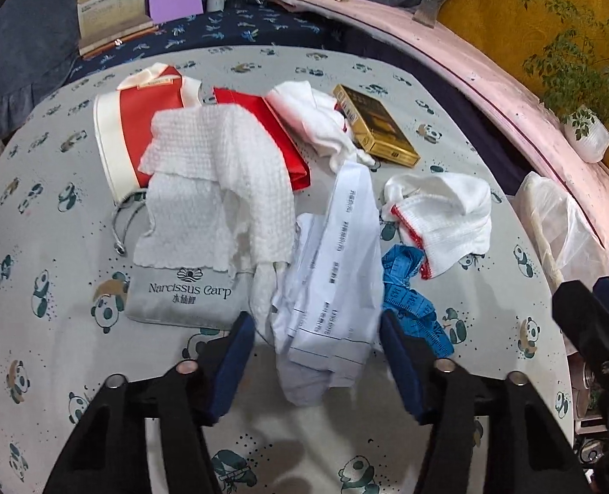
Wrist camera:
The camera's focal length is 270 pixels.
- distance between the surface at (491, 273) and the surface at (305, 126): 0.177 metres.
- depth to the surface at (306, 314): 0.118 metres.
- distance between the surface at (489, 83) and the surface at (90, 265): 0.595 metres.
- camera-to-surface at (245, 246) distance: 0.145 metres.
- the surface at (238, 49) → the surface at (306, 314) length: 0.381 metres.
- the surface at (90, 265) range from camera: 0.128 metres.
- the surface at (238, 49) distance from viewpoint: 0.299 metres.
